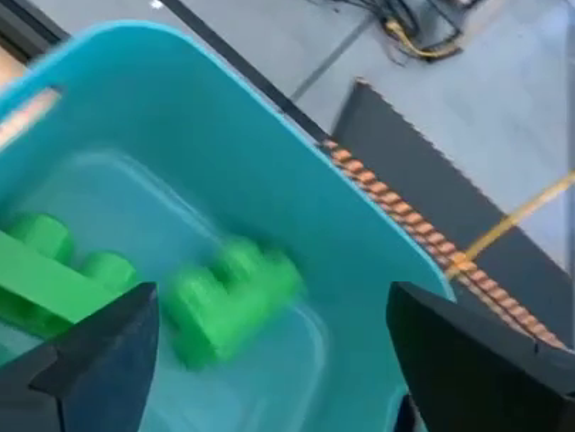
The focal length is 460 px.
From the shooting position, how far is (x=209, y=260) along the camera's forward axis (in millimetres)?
238

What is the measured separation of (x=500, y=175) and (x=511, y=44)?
124.6 cm

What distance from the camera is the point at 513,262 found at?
2.17 m

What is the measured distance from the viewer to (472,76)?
8.729ft

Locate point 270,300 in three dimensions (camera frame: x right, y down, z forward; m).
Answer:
(-0.009, 0.040, 0.218)

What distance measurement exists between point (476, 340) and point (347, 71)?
201.5cm

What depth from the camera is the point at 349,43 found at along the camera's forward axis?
2.08m

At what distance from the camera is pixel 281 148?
0.20m

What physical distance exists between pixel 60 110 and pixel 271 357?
15.6 cm

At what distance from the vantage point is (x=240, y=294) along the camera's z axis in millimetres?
212

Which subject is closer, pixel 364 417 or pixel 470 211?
pixel 364 417

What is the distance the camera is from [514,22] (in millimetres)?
3334

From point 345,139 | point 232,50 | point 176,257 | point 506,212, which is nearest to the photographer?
point 176,257

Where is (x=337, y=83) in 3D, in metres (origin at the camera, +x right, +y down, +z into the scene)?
(0.194, -0.539, 1.909)

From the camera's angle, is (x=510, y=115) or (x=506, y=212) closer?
(x=506, y=212)

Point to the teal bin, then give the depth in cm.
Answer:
(242,148), 20.8 cm

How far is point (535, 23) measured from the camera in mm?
3565

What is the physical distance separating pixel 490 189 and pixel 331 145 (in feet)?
3.29
